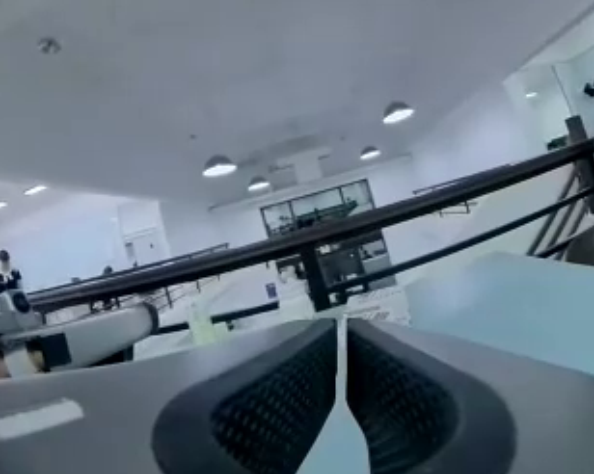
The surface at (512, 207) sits 2.5 m from the camera.
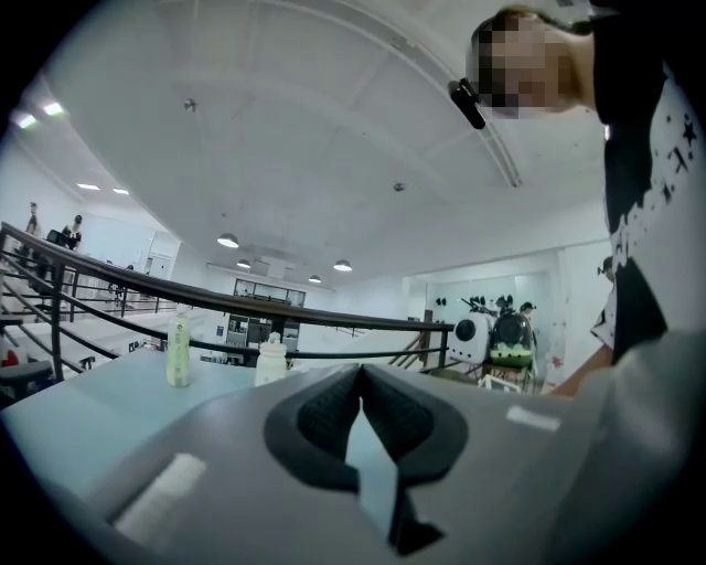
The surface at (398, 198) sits 3.5 m from the camera.
